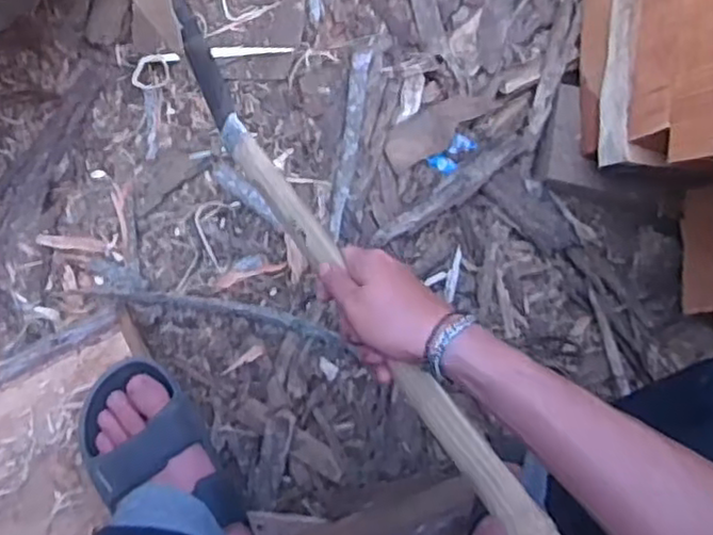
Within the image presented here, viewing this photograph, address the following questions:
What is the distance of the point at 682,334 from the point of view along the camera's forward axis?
0.99 meters

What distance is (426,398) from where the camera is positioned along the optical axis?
0.53 meters

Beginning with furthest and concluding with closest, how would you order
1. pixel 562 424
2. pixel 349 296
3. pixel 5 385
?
pixel 5 385 → pixel 349 296 → pixel 562 424

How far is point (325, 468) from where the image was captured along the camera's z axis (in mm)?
921

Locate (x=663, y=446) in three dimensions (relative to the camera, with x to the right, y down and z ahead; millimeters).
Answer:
(174, 100, 464)

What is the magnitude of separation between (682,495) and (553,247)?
517 mm

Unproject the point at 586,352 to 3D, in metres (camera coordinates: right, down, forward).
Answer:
(0.278, 0.099, 0.964)

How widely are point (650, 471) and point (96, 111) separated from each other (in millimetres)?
711

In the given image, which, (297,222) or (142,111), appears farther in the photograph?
(142,111)

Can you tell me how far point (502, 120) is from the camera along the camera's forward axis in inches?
37.02

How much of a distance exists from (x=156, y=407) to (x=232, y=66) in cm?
44.4

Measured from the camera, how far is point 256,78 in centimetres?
89.5

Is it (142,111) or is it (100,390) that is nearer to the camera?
(100,390)

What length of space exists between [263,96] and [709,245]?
541 millimetres

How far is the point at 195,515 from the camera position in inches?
21.48

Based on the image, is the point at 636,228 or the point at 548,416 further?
the point at 636,228

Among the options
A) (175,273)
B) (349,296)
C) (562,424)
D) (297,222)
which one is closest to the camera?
(562,424)

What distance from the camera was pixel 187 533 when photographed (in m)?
0.52

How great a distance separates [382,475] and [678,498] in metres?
0.52

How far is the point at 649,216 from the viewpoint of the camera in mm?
950

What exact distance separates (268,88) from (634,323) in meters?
0.55

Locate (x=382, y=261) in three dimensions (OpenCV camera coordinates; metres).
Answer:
(0.016, -0.006, 0.548)

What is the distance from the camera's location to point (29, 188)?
0.83m
